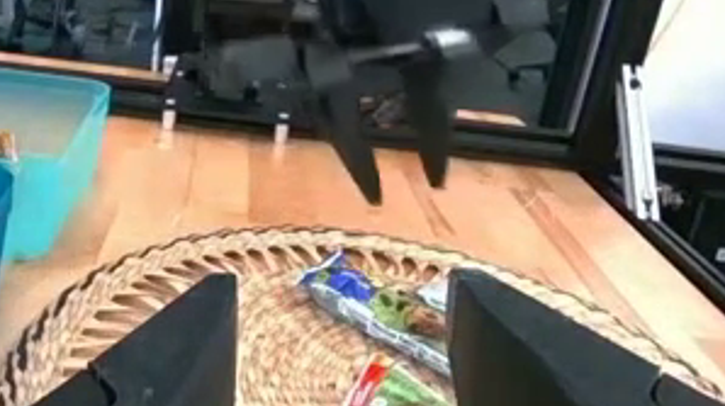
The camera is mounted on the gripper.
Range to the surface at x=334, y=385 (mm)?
It's 399 millimetres away.

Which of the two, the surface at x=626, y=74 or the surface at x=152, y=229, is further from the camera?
It would be the surface at x=626, y=74.

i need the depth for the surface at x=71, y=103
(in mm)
It's about 603 millimetres away.

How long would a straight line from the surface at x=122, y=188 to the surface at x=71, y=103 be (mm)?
Around 87 millimetres, point to point.

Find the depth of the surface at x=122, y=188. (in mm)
Looks like 583 millimetres.

